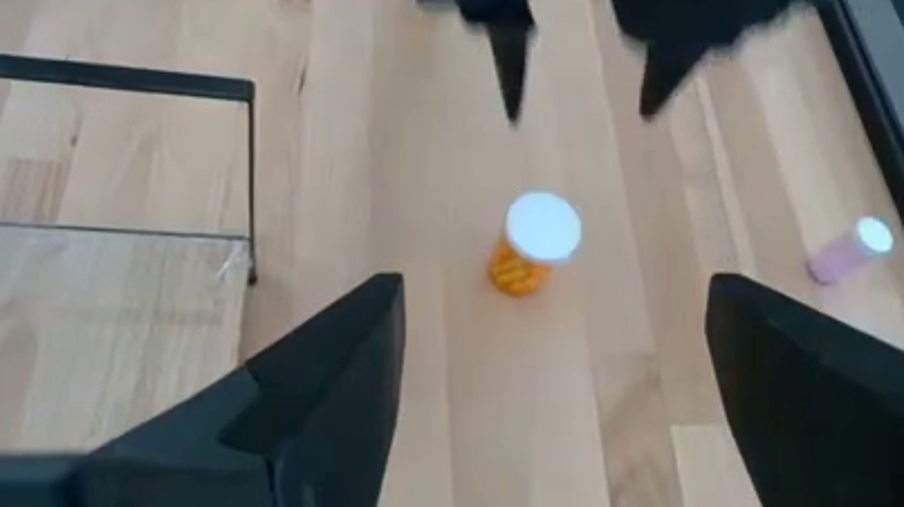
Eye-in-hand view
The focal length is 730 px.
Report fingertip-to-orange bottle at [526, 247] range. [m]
around 0.315 m
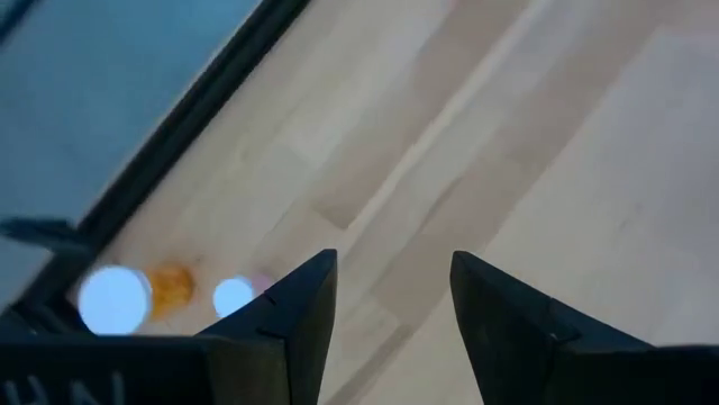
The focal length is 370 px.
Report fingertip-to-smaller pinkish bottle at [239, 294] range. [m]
around 0.156 m
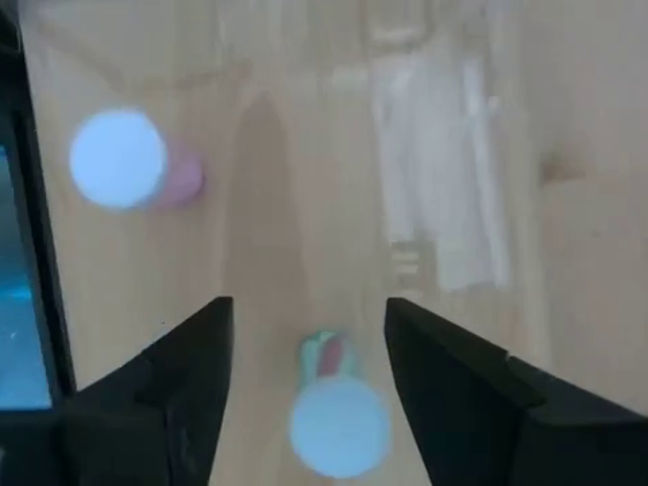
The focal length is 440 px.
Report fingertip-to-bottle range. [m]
around 0.030 m
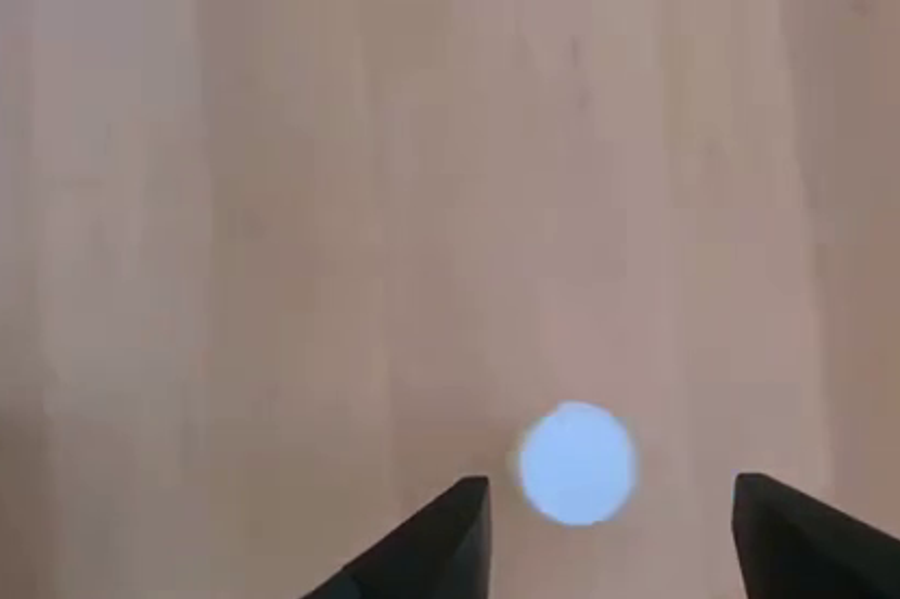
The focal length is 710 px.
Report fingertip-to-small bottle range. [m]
around 0.047 m
